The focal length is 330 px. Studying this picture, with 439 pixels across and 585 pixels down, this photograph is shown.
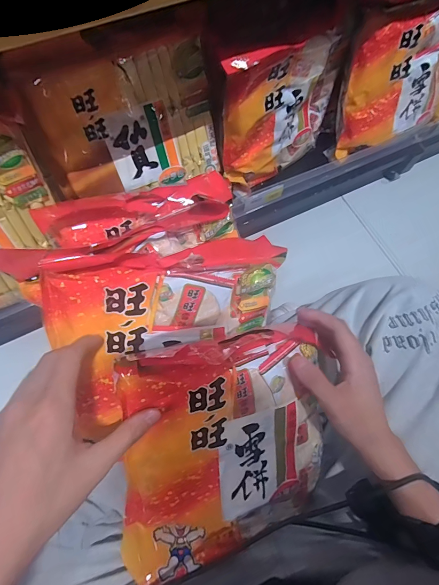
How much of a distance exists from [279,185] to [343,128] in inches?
6.38

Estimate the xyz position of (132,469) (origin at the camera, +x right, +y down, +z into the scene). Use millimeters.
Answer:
(-81, 165, 309)

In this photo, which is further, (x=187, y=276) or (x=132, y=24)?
(x=132, y=24)

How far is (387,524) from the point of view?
0.346 metres

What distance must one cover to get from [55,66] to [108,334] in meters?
0.331

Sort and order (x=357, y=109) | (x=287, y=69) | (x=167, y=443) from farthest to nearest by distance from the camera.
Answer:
(x=357, y=109) → (x=287, y=69) → (x=167, y=443)

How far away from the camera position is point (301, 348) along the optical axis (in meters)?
0.376

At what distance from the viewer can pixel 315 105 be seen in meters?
0.591

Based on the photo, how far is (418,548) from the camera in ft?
1.082

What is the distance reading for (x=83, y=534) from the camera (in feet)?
1.131

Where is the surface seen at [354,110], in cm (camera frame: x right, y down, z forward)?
(23.3, -31.4, 57.0)

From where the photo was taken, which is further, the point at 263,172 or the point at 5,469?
the point at 263,172

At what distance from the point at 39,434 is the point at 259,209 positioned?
19.20 inches

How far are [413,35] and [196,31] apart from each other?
32.9cm

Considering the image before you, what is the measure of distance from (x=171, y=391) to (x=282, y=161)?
0.487 metres

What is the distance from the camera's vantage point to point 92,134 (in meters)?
0.454

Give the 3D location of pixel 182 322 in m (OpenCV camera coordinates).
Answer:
(-0.038, 0.031, 0.342)

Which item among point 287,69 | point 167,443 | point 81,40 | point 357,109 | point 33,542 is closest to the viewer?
point 33,542

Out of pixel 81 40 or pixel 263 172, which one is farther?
pixel 263 172

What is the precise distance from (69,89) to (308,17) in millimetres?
321

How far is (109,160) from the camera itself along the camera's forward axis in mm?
487

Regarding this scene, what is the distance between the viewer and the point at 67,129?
43.6 centimetres

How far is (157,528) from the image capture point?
354 mm
